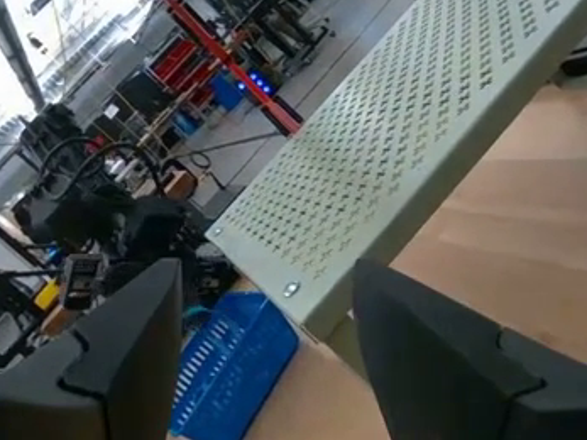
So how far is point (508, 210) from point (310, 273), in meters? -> approx. 0.264 meters
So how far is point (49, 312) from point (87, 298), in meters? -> approx. 1.685 meters
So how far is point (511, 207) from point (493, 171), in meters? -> approx. 0.067 meters
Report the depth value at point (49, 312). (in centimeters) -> approx. 203.7 centimeters
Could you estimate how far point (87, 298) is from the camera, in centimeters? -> approx. 54.3 centimeters
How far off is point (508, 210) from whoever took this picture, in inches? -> approx. 17.9 inches
